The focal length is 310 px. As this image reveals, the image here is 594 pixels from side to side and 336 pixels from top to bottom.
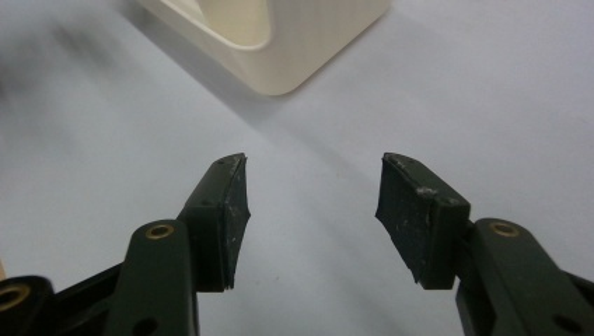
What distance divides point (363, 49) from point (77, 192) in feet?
0.727

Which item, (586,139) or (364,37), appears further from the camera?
(364,37)

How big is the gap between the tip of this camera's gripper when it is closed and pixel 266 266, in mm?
65

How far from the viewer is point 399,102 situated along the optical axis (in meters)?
0.187

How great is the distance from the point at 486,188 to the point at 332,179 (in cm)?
7.7

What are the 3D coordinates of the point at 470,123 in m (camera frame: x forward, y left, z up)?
(0.171, -0.098, 0.025)

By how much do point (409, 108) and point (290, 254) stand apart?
111 millimetres

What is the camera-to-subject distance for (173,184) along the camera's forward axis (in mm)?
193

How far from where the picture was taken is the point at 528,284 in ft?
0.174

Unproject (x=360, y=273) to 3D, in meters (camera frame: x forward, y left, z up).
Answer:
(0.144, -0.030, -0.050)

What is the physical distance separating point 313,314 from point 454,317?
60mm

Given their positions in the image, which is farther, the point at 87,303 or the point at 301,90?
the point at 301,90

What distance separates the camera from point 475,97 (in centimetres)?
17.8

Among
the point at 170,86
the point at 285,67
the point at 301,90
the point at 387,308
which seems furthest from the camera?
the point at 170,86

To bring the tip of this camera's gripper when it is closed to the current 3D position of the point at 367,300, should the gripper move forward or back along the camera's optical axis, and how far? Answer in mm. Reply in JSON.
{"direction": "forward", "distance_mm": 25}

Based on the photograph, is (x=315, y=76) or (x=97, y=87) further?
(x=97, y=87)

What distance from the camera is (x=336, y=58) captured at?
0.713 feet

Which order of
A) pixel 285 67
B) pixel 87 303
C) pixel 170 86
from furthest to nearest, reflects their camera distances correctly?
pixel 170 86 > pixel 285 67 > pixel 87 303

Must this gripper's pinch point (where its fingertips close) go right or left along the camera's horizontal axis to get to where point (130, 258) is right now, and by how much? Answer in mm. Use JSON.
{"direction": "left", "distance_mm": 42}

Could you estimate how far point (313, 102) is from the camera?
202 millimetres

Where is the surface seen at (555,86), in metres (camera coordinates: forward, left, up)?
(0.171, -0.147, 0.046)

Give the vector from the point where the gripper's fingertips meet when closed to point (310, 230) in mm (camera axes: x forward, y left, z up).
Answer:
(47, 2, -26)

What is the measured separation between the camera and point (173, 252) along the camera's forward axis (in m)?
0.062

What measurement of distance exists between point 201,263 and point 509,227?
71 millimetres

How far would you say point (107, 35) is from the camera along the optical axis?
29.4 centimetres

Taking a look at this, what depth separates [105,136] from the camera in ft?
0.747

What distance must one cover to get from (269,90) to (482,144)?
0.421 feet
